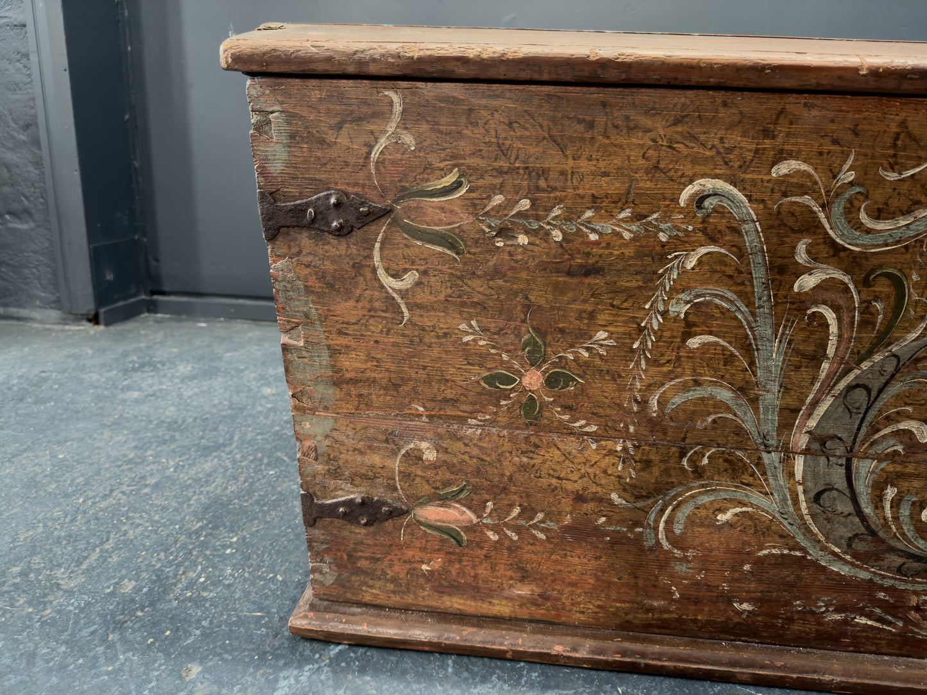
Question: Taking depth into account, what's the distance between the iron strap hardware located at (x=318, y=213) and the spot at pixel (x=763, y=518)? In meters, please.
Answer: approximately 0.514 m

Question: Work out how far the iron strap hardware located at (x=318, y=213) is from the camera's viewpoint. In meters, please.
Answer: approximately 0.763 m

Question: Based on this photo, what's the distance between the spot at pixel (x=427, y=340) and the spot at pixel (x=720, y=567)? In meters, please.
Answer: approximately 0.370 m

